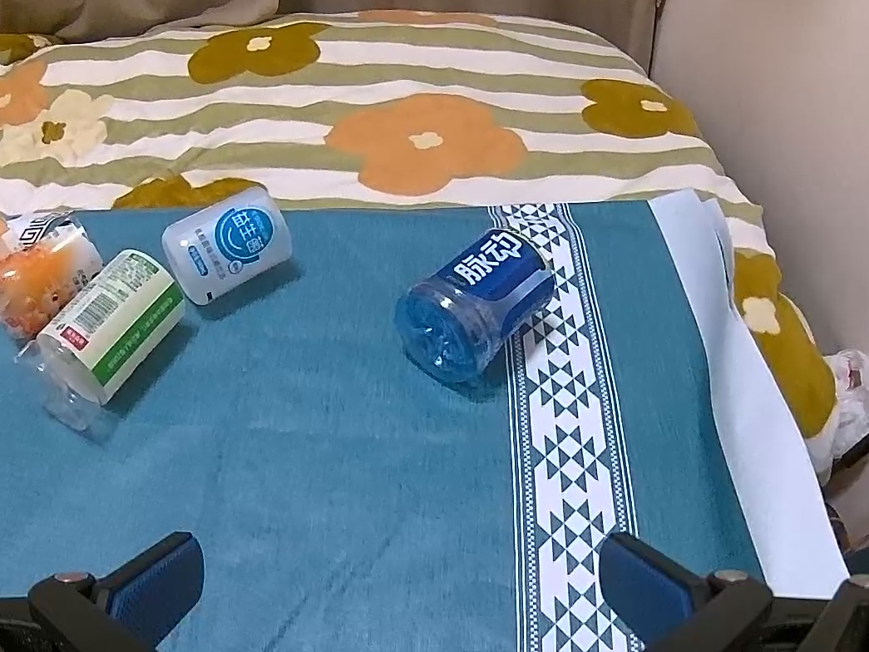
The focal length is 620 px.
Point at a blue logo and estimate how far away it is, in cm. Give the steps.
Location: (245, 231)
Opposite edges: (215, 236), (272, 236)
Size in the image = 272 - 215 = 57 px
Actual size ≈ 3.7 cm
Depth = focal length · actual size / size in the image = 620 · 3.7 / 57 = 40.2 cm
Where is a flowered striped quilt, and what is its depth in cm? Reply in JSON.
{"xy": [366, 107], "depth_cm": 91.0}
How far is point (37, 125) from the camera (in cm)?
95.9
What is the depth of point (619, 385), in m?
0.378
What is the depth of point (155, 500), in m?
0.331
